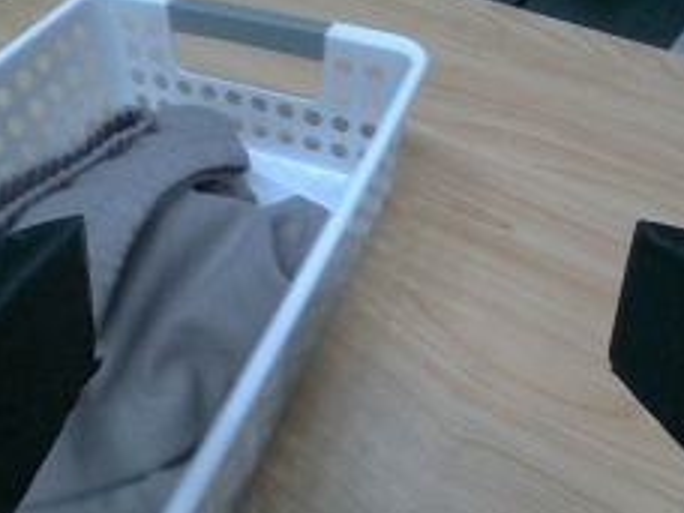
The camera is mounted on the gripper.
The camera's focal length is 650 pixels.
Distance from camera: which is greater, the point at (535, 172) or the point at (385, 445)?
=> the point at (535, 172)
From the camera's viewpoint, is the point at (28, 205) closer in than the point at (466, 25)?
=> yes
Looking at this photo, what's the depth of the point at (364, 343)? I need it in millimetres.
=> 261 mm
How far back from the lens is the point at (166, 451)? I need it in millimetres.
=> 194 mm
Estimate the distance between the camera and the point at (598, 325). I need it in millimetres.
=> 270 mm
